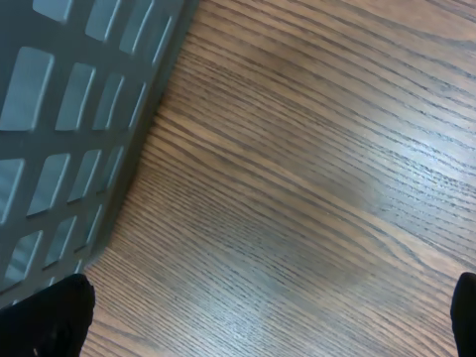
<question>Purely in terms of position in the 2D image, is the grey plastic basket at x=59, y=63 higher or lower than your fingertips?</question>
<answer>The grey plastic basket at x=59, y=63 is higher in the 2D image.</answer>
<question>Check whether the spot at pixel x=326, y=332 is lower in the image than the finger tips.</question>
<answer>Yes.</answer>
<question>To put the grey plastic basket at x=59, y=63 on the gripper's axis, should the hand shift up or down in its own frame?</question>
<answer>Go up.</answer>
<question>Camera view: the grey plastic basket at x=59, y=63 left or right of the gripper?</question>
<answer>Looks like left.</answer>
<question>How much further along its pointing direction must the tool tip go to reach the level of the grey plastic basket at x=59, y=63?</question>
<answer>Around 4.4 centimetres forward.</answer>
